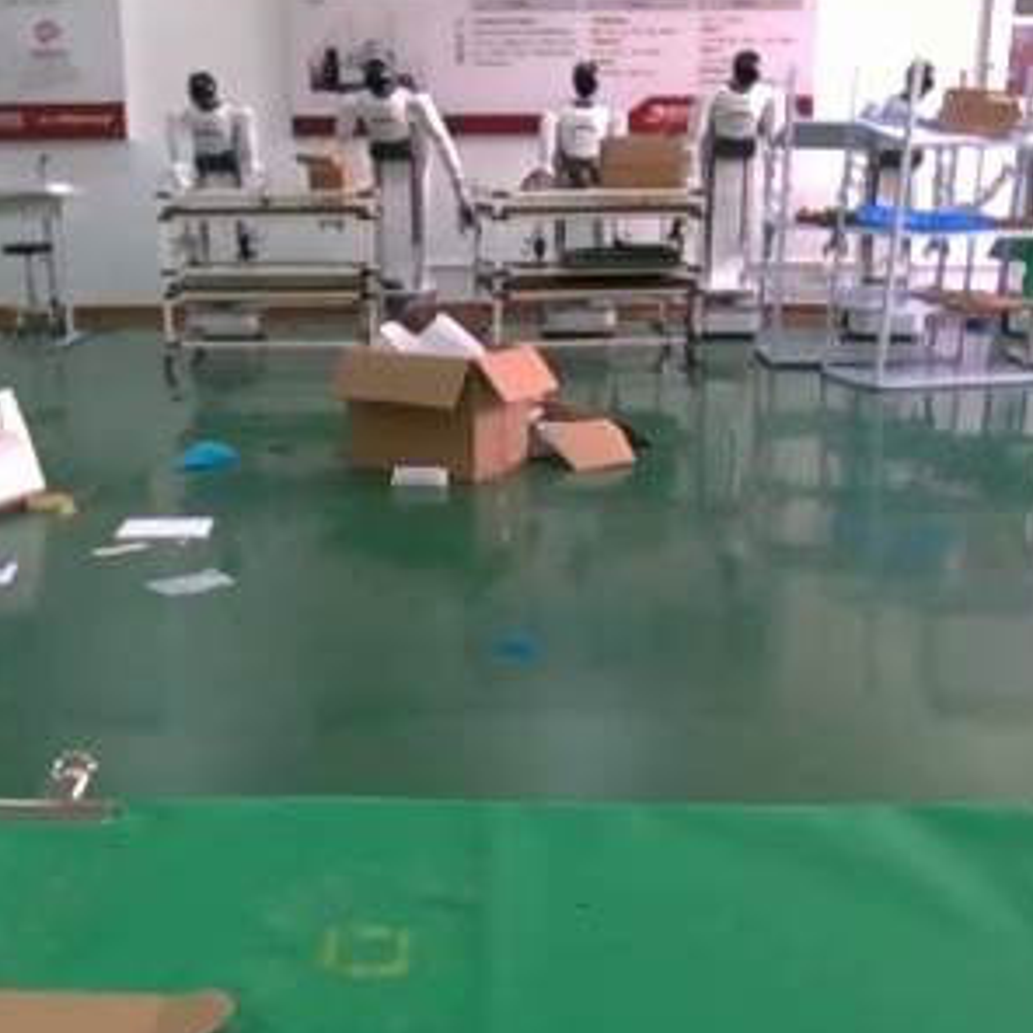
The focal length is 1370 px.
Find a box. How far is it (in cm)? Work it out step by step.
Location: (420, 410)
Endpoints: (350, 413), (528, 413)
Apparent size = 528 - 350 = 178 px
True size ≈ 57.0 cm
Distance from the camera = focal length · true size / apparent size = 1370 · 57.0 / 178 = 438.7 cm
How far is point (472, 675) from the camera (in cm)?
315.0
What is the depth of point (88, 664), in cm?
312.1
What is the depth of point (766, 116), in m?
6.737
